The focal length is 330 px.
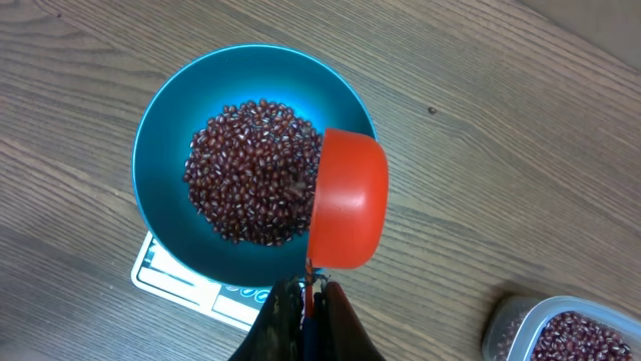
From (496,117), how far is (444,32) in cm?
10.7

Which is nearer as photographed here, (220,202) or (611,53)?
(220,202)

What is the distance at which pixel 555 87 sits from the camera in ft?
1.175

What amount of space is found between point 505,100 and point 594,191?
0.145 m

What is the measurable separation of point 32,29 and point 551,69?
1.740ft

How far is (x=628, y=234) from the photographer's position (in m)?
0.363

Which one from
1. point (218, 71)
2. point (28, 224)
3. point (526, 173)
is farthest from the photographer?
point (526, 173)

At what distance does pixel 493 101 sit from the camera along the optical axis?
0.350 m

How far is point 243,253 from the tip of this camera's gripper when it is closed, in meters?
0.179

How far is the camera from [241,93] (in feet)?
0.885

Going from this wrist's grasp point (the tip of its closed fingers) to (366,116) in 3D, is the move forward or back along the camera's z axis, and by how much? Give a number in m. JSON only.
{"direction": "forward", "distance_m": 0.131}

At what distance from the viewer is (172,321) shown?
1.011 ft

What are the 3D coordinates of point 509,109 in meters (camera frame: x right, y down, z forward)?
(0.209, -0.075, 0.351)

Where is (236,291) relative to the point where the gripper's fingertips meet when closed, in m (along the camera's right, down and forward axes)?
(-0.074, 0.068, 0.203)

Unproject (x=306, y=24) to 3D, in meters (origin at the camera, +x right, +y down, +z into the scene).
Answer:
(-0.011, -0.157, 0.330)

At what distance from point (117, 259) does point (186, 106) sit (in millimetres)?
169

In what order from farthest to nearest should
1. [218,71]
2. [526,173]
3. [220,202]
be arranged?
[526,173] → [220,202] → [218,71]

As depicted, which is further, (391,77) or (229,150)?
(391,77)

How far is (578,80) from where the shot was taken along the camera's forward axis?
0.361 m

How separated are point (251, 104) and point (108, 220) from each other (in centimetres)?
17.6

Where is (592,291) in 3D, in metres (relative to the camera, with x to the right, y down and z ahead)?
(0.304, 0.124, 0.356)

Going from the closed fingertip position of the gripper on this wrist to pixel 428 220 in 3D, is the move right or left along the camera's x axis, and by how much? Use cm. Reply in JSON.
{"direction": "right", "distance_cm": 11.5}

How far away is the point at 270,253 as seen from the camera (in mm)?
265

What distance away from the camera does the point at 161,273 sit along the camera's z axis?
29.2 cm

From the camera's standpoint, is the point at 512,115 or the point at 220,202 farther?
the point at 512,115

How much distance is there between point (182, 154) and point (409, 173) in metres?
0.218

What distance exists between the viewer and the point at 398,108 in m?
0.338
